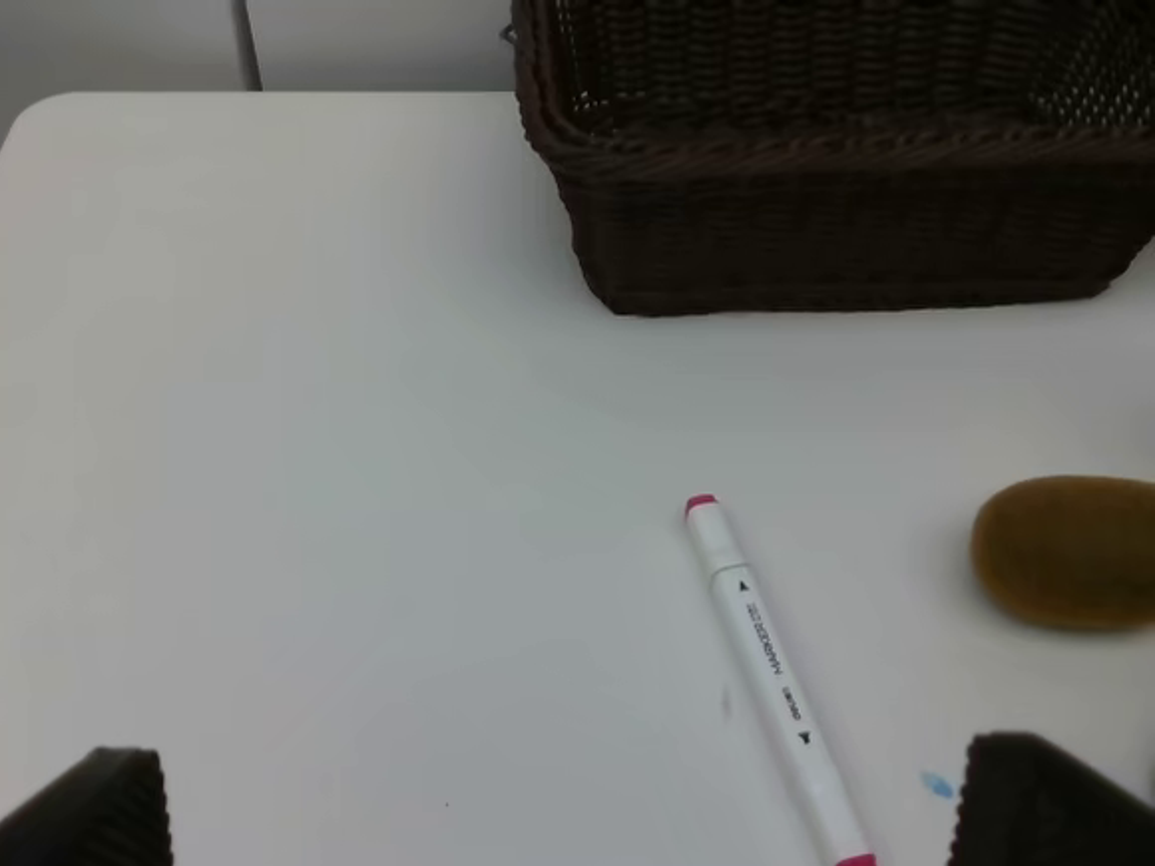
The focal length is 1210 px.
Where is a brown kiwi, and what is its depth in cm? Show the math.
Pixel: (1066, 552)
Edge pixels: (1062, 476), (1062, 630)
Apparent size = 630 - 476 = 154 px
Actual size ≈ 5.8 cm
Depth = focal length * actual size / apparent size = 1210 * 5.8 / 154 = 45.6 cm
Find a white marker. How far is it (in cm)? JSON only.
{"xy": [775, 687], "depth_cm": 40.4}
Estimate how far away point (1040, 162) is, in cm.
46.8
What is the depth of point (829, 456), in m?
0.495
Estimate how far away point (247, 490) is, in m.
0.484
